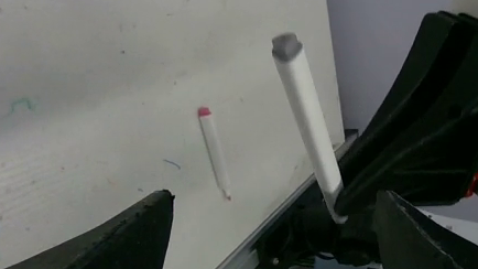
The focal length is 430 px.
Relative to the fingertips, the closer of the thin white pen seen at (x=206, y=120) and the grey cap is the grey cap.
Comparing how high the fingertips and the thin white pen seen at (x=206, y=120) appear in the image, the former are lower.
